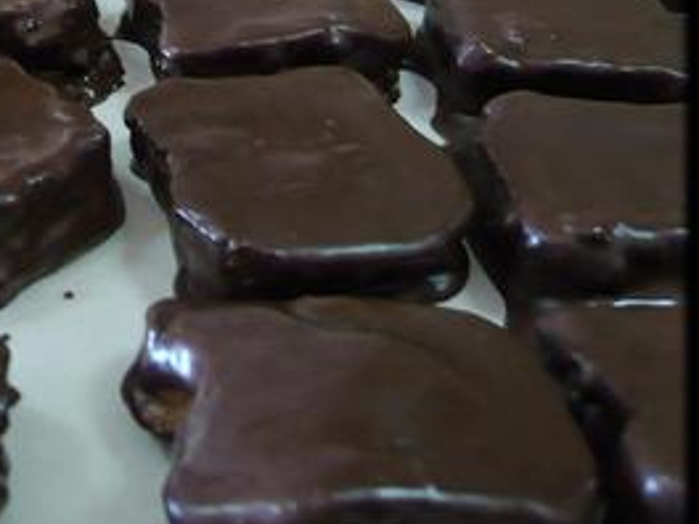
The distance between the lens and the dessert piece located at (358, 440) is 26.0 cm.
